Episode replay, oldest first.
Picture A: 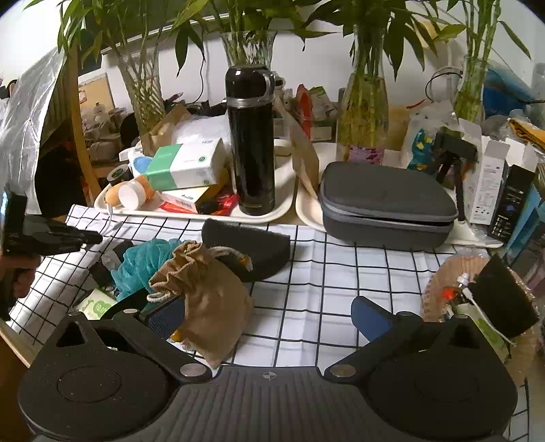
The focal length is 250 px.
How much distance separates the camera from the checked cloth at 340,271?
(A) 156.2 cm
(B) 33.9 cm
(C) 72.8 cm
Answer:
B
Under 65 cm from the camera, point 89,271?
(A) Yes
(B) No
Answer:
A
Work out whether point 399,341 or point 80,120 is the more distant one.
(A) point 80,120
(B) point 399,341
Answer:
A
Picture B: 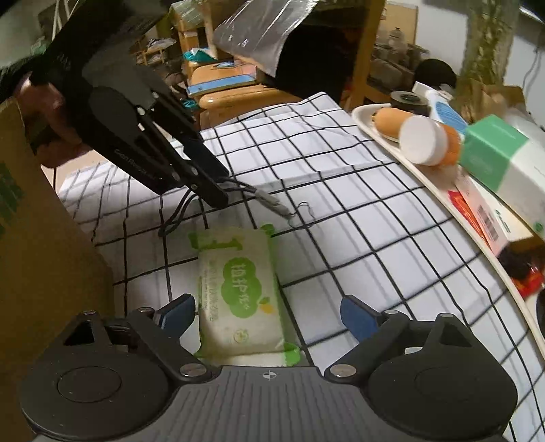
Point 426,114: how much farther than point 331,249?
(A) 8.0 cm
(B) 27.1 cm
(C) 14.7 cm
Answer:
A
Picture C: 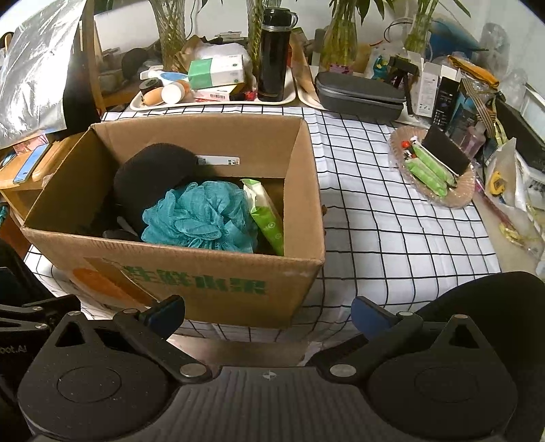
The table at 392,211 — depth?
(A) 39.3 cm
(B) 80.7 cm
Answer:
A
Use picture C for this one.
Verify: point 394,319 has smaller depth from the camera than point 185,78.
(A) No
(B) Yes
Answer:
B
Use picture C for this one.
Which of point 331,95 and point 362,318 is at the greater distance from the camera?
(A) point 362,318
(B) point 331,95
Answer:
B
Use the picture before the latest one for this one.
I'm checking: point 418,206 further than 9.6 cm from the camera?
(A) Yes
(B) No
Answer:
A
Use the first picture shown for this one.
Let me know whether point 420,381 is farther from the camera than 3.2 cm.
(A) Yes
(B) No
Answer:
A
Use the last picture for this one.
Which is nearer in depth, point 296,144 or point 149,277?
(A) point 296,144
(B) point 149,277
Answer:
B
